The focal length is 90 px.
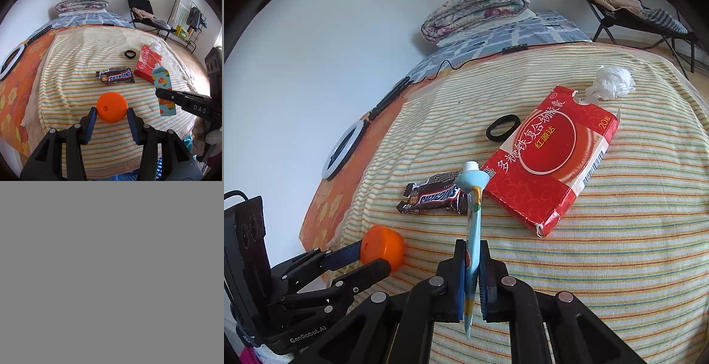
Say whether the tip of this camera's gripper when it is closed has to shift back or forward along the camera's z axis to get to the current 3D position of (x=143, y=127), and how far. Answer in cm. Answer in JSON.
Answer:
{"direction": "back", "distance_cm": 5.7}

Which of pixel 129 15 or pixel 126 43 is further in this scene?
pixel 129 15

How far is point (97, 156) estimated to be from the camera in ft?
0.339

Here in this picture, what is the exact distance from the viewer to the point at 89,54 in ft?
0.705

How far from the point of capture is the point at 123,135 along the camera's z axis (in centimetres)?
12.9

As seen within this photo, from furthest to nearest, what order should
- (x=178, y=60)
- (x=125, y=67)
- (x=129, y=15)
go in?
1. (x=129, y=15)
2. (x=178, y=60)
3. (x=125, y=67)

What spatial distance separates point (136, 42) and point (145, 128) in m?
0.318

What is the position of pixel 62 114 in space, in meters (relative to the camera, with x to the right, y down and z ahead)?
(-0.084, 0.045, 0.126)

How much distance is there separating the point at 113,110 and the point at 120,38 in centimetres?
28.3

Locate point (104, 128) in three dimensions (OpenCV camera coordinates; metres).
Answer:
(-0.011, 0.068, 0.132)

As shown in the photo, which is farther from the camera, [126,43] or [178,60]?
[178,60]

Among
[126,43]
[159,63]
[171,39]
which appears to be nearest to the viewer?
[159,63]

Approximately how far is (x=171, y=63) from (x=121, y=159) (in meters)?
0.363

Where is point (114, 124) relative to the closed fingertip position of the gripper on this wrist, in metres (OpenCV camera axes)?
(0.005, 0.029, 0.007)

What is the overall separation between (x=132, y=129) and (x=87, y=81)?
0.126 m

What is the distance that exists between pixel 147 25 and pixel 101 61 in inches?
41.13

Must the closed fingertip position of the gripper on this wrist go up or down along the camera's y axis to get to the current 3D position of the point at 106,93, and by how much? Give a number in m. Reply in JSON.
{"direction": "up", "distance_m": 0.027}

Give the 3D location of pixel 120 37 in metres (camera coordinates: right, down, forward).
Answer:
(0.036, -0.200, 0.296)

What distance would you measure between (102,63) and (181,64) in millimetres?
392

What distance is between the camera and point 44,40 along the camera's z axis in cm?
27.9

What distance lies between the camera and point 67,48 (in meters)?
0.224

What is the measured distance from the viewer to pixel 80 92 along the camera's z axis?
0.516ft

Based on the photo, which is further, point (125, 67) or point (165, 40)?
point (165, 40)

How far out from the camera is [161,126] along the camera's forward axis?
5.69 inches

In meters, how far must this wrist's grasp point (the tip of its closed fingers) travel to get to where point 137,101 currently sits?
0.065

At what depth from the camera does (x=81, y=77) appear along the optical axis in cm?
17.4

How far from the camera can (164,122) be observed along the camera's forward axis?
5.86 inches
